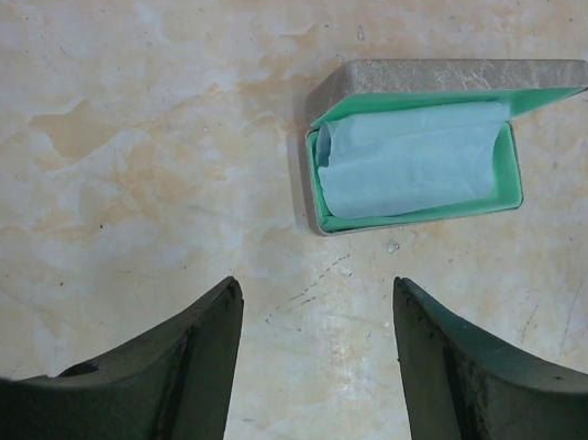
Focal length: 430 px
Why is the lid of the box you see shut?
The lid isn't shut; it is open.
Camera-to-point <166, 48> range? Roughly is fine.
25 cm.
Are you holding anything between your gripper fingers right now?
No, nothing is held.
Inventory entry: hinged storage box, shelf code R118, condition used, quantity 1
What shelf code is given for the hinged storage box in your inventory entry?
The shelf code for the hinged storage box is R118.
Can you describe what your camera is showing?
I see an open box with a grey outside and a green inside, holding a light blue sheet of soft-looking material. It sits on a pale, mottled surface with tan stains and scuffs. My two dark gripper fingers reach in from the bottom corners.
